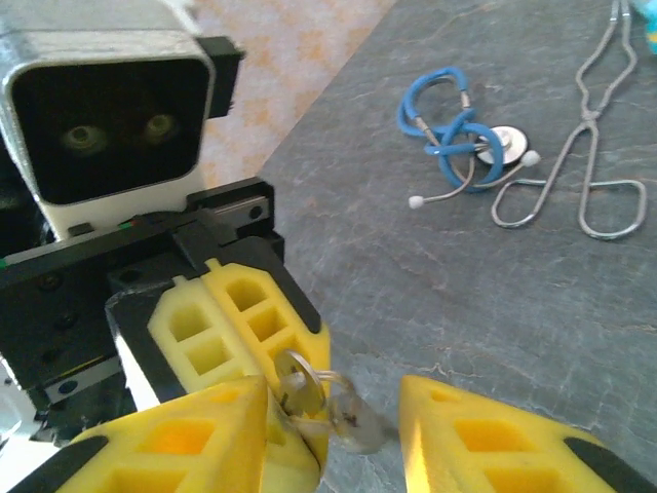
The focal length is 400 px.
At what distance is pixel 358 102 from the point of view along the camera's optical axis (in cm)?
55.3

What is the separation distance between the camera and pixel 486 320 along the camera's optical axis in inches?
11.92

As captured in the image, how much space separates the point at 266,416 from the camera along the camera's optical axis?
3.71 inches

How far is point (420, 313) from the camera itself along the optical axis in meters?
0.341

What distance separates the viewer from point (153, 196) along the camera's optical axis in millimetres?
138

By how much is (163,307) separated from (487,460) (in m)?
0.086

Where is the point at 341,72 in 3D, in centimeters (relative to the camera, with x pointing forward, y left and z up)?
(62.3, -1.3, 26.6)

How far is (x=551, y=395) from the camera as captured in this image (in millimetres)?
254

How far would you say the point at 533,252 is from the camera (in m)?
0.304

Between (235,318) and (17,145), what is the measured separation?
0.212 feet

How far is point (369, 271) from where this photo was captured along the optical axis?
39.9 cm

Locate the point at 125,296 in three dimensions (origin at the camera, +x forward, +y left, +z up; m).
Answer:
(0.107, 0.056, -0.014)

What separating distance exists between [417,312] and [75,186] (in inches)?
11.33

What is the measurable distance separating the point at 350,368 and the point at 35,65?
329 millimetres

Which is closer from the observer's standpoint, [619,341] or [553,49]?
[619,341]

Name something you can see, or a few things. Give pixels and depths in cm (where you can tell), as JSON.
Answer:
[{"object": "tiny padlock", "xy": [356, 422]}, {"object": "blue stethoscope", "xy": [452, 134], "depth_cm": 36.8}]

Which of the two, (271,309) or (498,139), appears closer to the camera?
(271,309)

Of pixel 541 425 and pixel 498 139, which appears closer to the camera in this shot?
pixel 541 425
